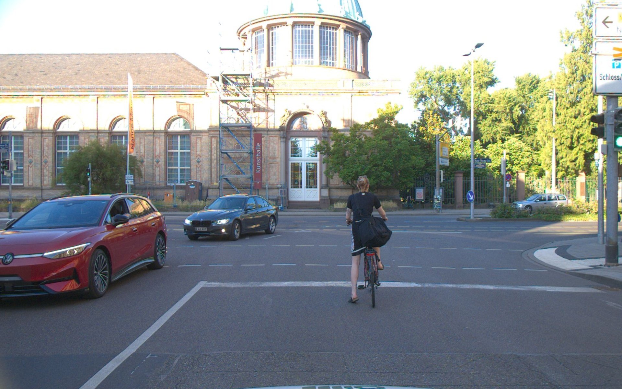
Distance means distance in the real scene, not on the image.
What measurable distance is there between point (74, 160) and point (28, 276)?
121 feet

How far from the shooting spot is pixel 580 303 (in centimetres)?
760

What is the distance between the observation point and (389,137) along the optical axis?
43.9m

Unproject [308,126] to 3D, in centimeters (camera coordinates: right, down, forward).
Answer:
(-63, -533, 4489)

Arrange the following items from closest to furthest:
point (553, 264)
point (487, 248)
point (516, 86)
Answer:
1. point (553, 264)
2. point (487, 248)
3. point (516, 86)

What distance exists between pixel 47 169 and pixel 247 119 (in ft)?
59.8

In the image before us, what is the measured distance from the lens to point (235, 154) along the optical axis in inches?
1761

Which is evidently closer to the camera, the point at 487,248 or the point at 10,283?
the point at 10,283

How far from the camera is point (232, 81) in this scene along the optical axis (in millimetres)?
44674

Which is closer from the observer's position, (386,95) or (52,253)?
(52,253)

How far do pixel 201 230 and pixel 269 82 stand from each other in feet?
96.8

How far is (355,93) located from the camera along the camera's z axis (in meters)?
44.8

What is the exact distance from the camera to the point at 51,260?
744 centimetres

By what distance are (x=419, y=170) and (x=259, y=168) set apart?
15.6m

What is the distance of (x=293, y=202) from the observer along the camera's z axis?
147 feet

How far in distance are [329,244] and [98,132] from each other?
36.4 metres

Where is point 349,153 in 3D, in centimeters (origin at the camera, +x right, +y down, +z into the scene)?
(282, -310, 4480)

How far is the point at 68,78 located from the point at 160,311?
4763cm

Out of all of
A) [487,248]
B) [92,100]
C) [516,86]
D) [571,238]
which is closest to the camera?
[487,248]

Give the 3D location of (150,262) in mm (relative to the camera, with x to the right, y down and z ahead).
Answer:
(-3247, 1327, 10243)

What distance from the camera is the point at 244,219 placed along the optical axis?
1783cm

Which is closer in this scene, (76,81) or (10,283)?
(10,283)

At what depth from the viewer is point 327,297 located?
25.5 feet
